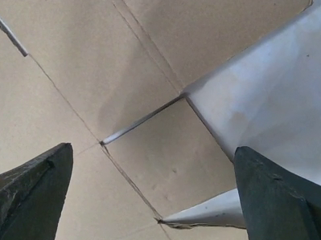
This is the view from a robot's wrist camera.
How far is the spot at pixel (254, 217) to the sheet near (61, 59)?
Answer:
11.6 cm.
What's the as-the-crow-flies distance from the spot at pixel (5, 106) to the spot at pixel (78, 21)?
Answer:
7.7 cm.
The sheet near (61, 59) — depth?
Answer:
16.0 cm.
Along the viewing direction, how far away is the spot at pixel (78, 21)?
Answer:
14.7 cm.
Where along the depth axis is the spot at pixel (128, 57), counting from the camera?
Answer:
14.8 cm.
